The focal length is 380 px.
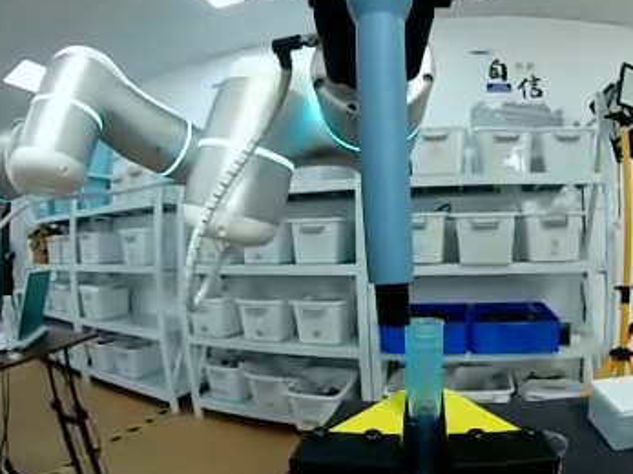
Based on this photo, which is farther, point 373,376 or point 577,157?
point 373,376

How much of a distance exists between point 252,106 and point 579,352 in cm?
179.5

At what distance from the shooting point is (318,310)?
194.9 cm

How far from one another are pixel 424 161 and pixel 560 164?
66.0 cm

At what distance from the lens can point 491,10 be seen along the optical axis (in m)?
2.049

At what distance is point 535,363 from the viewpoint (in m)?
1.872

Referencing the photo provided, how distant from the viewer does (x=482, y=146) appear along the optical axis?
66.15 inches

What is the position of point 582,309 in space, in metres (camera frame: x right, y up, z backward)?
(1.514, -0.420, -1.807)

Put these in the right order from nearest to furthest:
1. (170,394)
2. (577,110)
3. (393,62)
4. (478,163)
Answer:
1. (393,62)
2. (478,163)
3. (577,110)
4. (170,394)

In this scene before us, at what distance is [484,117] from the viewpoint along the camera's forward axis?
6.950 feet

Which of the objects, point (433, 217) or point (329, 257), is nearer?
point (433, 217)

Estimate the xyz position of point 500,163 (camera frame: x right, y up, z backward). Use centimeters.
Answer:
(85.1, 36.2, -164.4)

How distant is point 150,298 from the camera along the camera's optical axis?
3.003m

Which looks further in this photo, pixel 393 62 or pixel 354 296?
pixel 354 296

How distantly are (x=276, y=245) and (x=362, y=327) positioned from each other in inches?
25.15

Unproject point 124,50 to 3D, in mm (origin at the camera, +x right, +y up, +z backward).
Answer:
(-1715, 1510, -2670)

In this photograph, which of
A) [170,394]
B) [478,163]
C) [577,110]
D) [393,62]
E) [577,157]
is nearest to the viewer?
[393,62]

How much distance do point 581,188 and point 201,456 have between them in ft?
8.229

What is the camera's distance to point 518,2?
1905 mm

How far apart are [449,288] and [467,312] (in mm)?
297

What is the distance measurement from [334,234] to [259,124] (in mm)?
1614

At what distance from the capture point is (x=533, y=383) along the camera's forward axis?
1656 millimetres

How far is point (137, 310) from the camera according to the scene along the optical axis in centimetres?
306.3
